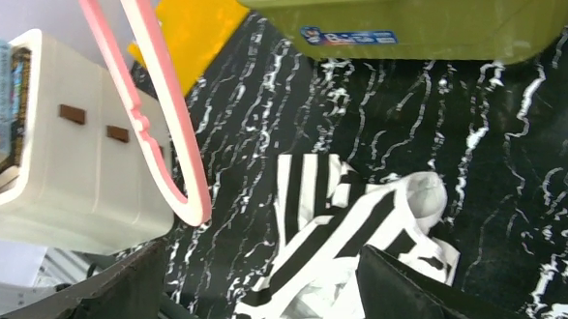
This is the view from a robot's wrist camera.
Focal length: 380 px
Question: If the green plastic basket located at (502, 15) were slid sideways to the nearer side edge of the photo, which edge would it reach, left or right?
Answer: right

Question: Pushing it away from the image centre, which direction does the green plastic basket located at (502, 15) go: left or right?
Answer: right

